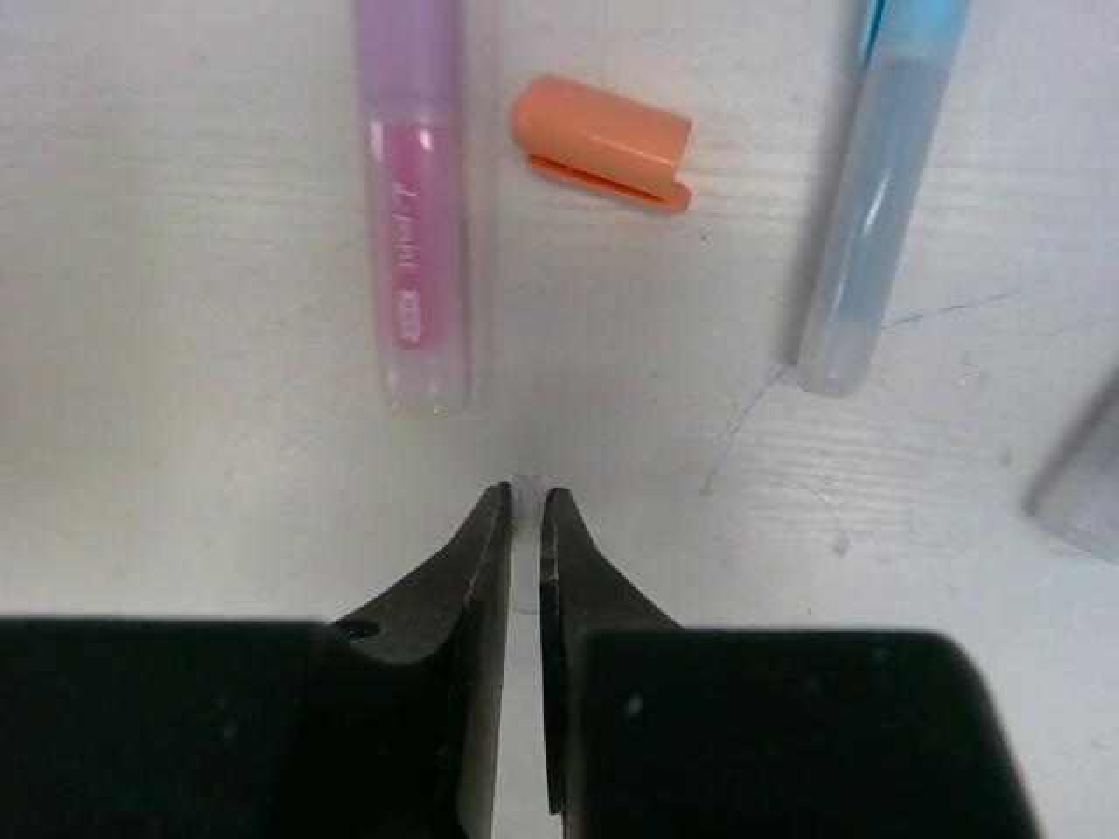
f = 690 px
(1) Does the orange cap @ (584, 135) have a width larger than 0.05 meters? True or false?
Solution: false
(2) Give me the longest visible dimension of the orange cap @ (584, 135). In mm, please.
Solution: 40
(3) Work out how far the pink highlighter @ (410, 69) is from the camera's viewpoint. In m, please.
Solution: 0.157
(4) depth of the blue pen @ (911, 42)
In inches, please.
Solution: 5.6
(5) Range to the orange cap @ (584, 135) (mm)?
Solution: 154
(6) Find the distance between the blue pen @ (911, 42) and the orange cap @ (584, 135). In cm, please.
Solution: 7.1
